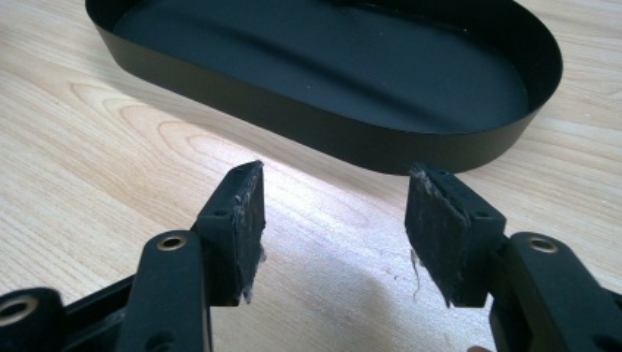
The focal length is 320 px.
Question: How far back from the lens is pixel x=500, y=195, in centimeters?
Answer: 14.7 centimetres

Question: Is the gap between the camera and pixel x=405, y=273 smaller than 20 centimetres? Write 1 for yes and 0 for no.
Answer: 1

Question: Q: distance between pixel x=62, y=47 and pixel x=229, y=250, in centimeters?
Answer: 24.3 centimetres

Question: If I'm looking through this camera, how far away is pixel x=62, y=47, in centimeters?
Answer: 22.3 centimetres

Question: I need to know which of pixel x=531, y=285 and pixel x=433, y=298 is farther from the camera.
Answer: pixel x=433, y=298

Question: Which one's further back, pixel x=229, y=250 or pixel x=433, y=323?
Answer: pixel x=433, y=323

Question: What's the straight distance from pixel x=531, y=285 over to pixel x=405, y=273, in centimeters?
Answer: 7.2 centimetres

